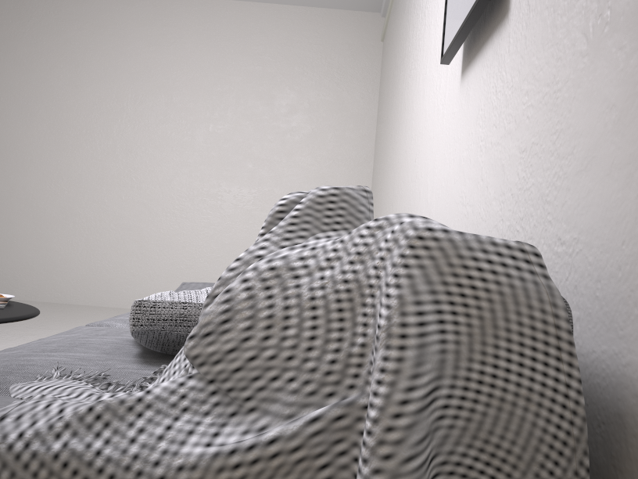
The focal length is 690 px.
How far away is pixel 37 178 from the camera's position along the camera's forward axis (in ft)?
23.2

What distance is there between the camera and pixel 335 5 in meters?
6.94

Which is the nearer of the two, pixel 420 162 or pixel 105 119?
pixel 420 162

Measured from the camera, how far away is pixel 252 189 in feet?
23.1

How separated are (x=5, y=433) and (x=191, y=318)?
0.75 m

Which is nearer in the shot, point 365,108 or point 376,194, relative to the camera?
point 376,194

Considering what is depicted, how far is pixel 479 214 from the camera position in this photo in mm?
1740

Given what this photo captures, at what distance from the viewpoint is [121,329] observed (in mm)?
2079

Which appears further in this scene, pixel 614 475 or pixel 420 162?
pixel 420 162

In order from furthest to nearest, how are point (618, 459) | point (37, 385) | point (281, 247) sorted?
1. point (37, 385)
2. point (281, 247)
3. point (618, 459)

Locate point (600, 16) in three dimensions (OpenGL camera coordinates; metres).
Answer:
(0.42, 0.33, -1.00)

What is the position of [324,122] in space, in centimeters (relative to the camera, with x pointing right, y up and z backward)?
(5, 119, -703)

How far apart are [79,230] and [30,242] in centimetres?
50

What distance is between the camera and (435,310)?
2.50ft

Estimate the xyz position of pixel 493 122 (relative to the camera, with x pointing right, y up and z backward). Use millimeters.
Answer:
(423, 283, -1660)

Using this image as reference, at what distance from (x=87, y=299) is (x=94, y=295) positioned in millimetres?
87

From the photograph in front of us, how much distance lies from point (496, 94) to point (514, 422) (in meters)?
1.07

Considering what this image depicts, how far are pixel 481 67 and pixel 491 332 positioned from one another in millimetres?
1260

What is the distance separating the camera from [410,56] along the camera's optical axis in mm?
3961

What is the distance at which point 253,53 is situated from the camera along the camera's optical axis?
7.06 meters

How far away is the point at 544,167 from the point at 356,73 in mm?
6022

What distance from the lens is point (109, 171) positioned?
7.06m

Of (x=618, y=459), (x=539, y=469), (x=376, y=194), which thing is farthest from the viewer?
(x=376, y=194)
